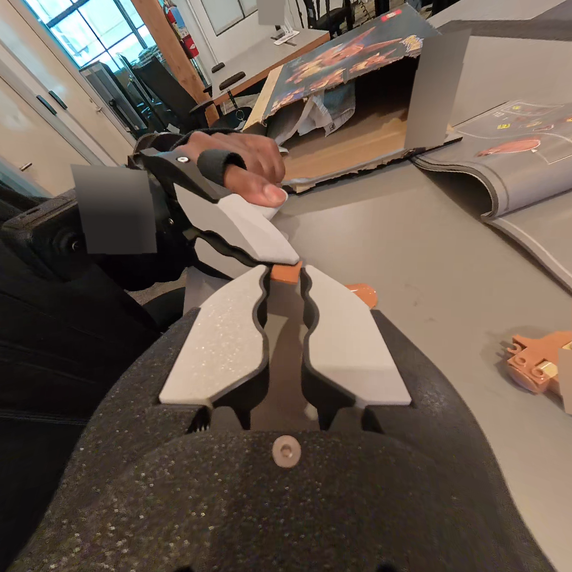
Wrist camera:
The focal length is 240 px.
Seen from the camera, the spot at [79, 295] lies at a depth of 23.8 cm.
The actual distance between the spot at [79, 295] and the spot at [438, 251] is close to 33.8 cm.
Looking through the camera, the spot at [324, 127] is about 40.5 cm away.
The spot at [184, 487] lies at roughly 4.4 cm from the camera.
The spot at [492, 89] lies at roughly 30.7 cm from the camera.
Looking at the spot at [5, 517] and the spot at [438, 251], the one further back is the spot at [438, 251].
